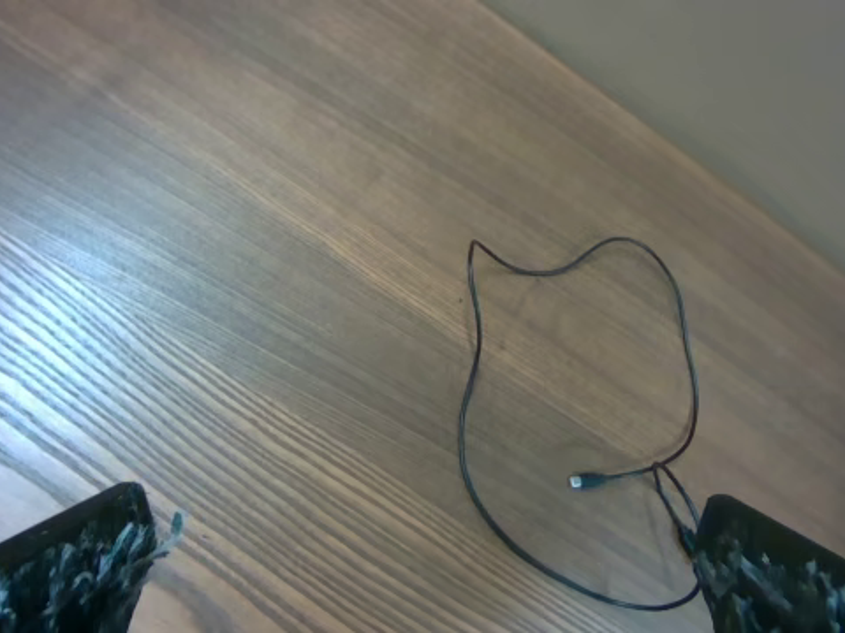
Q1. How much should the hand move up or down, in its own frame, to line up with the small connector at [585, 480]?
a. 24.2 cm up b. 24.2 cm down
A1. b.

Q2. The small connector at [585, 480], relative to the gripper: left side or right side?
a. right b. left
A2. a.

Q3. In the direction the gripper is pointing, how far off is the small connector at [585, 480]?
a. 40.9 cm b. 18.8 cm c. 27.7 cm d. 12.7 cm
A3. c.

